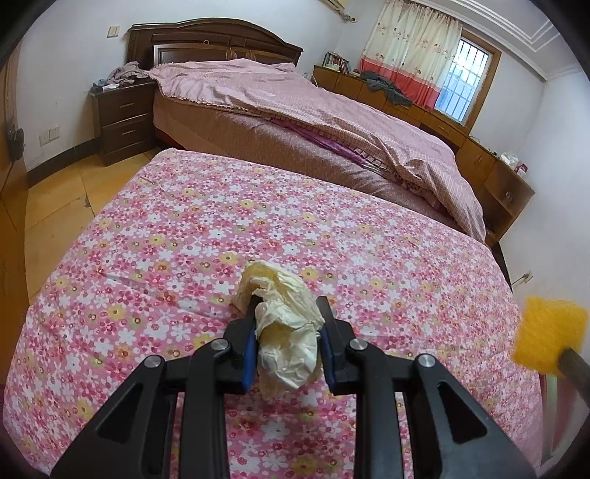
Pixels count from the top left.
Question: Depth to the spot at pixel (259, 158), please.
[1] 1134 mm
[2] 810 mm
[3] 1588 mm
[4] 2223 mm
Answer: [2] 810 mm

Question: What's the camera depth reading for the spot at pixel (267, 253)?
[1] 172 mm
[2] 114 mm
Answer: [1] 172 mm

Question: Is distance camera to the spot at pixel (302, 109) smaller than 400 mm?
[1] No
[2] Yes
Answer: [1] No

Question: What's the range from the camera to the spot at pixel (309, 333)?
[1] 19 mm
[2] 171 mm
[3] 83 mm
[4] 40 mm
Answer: [3] 83 mm

